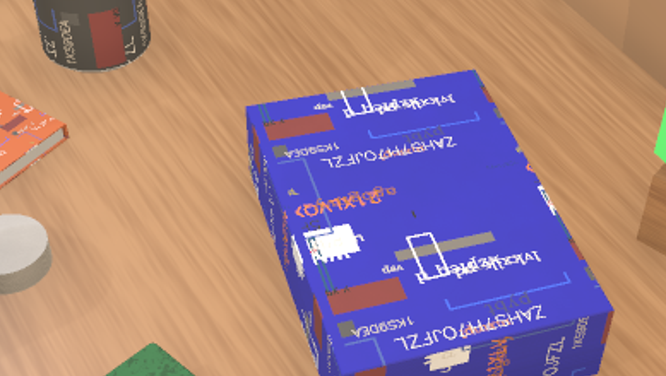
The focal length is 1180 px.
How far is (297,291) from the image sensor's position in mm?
679

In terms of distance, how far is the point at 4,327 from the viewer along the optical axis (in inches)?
27.04

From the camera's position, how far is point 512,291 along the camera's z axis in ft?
2.060

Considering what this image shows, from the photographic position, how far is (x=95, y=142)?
79.9 centimetres

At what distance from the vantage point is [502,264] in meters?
0.642

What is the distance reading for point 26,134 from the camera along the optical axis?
0.785m

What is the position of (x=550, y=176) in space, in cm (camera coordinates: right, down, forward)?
(14.5, -0.7, 77.7)

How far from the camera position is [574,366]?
2.117 ft

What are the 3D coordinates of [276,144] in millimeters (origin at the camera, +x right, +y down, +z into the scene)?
(-33, -26, 712)

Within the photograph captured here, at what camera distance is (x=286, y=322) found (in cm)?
68.8

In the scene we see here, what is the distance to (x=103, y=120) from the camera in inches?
32.07
